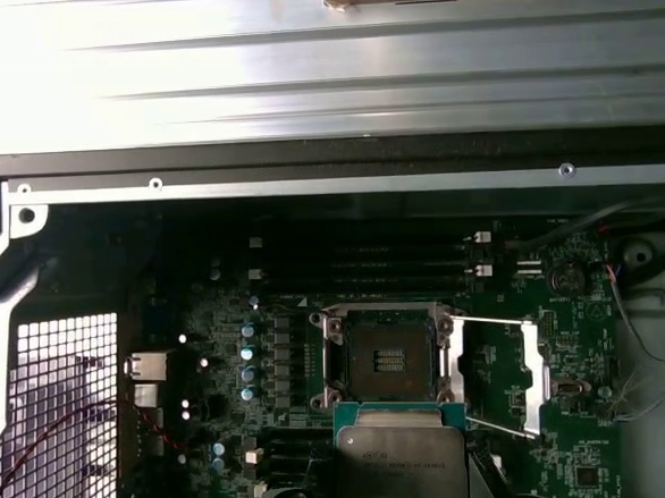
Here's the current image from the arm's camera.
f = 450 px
Verify: the spot at pixel (354,465) has smaller depth from the camera than the cpu cover located at (533,373). (Y/N)
Y
How far apart, point to point, are the cpu cover located at (533,373) and the spot at pixel (311,185), in inches? Digits only.
6.4
How far do you reckon the spot at pixel (535,425) is from the spot at pixel (125,496), in inches? Digits only.
9.7
Where along the depth axis is the spot at pixel (647,231), counting from the camera, in inches? Digits only.
11.5
Estimate how far from the lens the spot at pixel (339,353) is. [inches] Digits only.
11.5
What's the 3D distance the spot at pixel (354,465) to the spot at pixel (339,353), in inches? Digits only.
6.1
